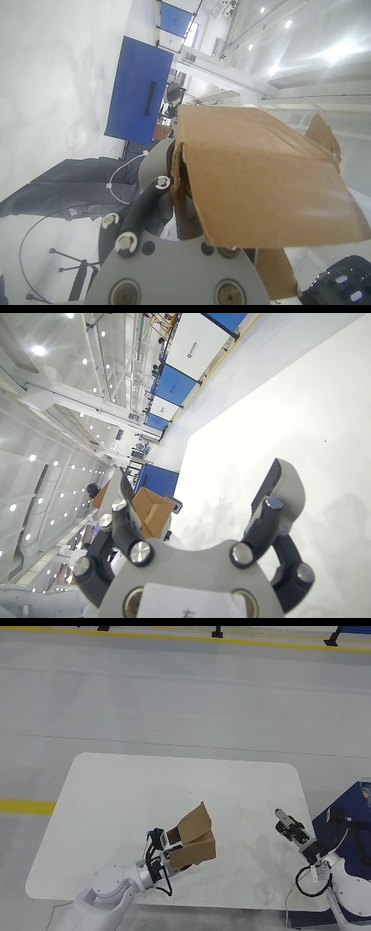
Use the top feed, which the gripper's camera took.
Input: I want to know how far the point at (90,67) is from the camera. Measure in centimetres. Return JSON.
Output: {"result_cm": 29.5}
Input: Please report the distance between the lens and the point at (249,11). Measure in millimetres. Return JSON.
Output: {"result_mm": 4351}
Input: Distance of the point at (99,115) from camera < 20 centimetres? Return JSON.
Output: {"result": false}
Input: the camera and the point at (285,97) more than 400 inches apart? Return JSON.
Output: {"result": false}
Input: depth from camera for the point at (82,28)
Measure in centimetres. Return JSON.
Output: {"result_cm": 22.9}
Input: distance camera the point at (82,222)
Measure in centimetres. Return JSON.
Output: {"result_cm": 226.8}
